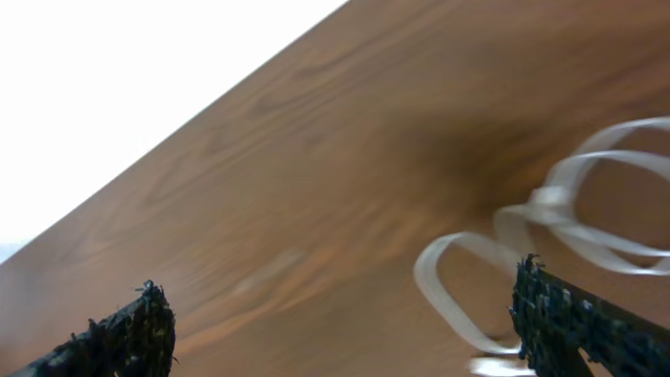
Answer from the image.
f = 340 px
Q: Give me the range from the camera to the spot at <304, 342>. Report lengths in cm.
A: 30.2 cm
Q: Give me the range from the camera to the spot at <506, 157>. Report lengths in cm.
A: 28.0 cm
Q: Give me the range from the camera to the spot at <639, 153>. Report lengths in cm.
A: 23.7 cm
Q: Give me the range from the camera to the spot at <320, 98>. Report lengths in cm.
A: 41.5 cm
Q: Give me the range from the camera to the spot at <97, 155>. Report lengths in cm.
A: 54.6 cm
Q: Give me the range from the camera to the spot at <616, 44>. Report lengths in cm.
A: 27.3 cm
